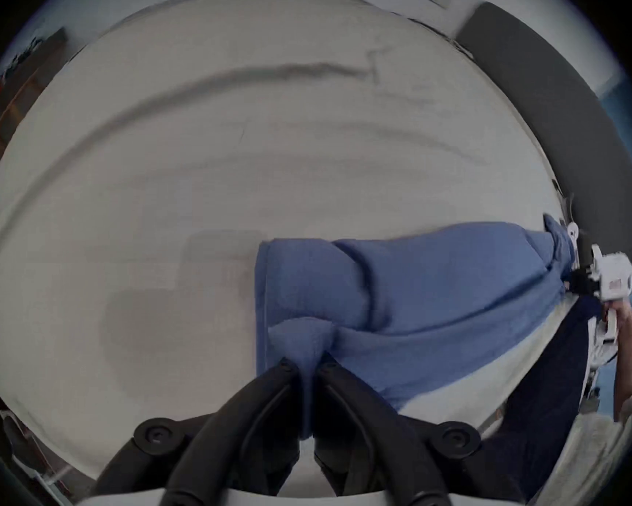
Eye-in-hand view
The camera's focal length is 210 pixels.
Guess how far the spot at pixel (200, 156) is from the lens. (Unit: cm) A rough figure will do. Digits only. Answer: 11
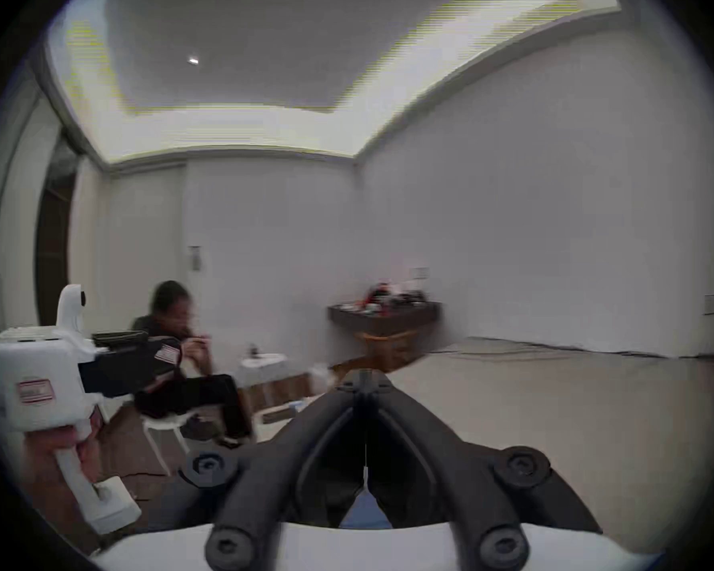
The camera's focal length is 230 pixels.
Guess how far the spot at pixel (307, 372) is from the lens. (Unit: cm) A rough figure will do. Digits only. Answer: 217
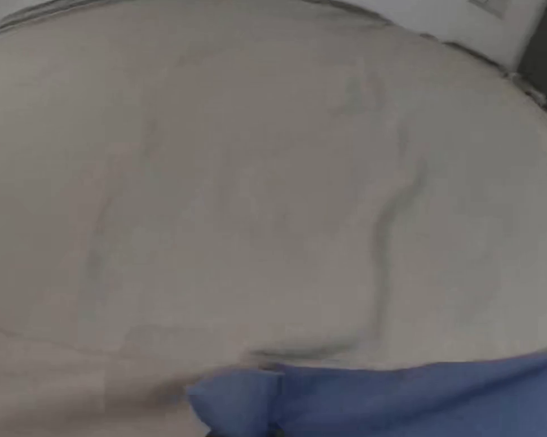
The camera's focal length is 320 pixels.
Guess how far the spot at pixel (474, 126) is from the lens. (Unit: cm) A rough figure will do. Digits only. Answer: 43
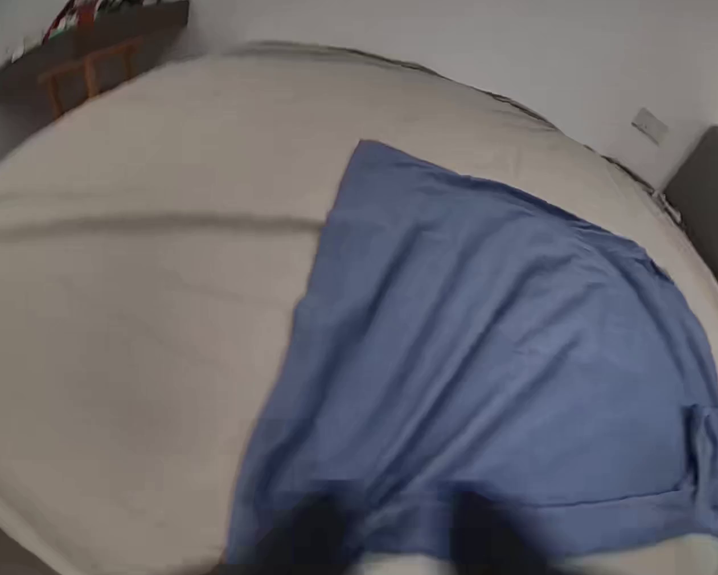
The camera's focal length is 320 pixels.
Guess how far the spot at pixel (319, 86) is from the lens. (Unit: cm) A rough figure will do. Digits only. Answer: 66
